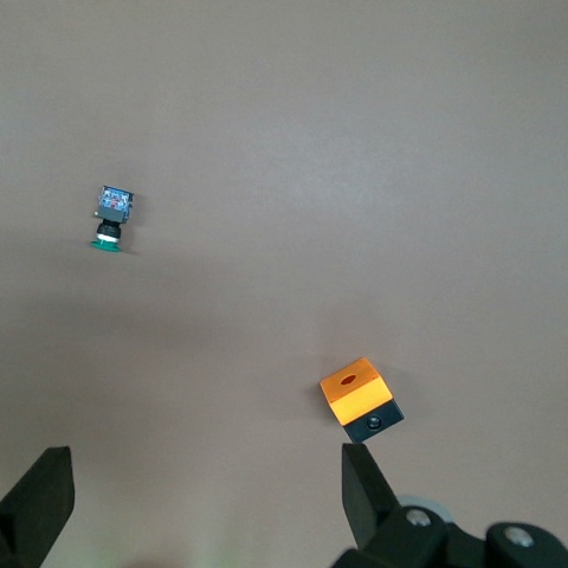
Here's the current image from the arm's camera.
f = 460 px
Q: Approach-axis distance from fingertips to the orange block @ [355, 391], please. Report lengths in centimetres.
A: The orange block @ [355, 391] is 38.4 cm ahead.
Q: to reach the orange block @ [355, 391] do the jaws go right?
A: yes
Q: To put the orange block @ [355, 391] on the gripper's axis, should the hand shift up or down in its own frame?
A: Move down.
